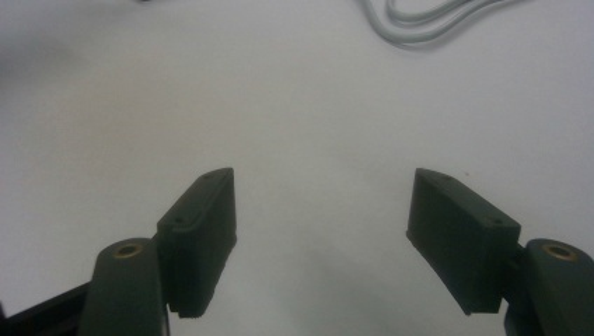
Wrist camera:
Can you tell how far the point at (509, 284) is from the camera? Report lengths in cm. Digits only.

7

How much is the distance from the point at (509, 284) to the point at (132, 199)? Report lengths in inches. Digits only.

8

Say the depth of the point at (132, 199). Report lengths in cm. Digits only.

21

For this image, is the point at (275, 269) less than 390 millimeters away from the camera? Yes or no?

yes

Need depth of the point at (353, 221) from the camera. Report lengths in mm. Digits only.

180

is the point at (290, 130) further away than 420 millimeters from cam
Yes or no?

no

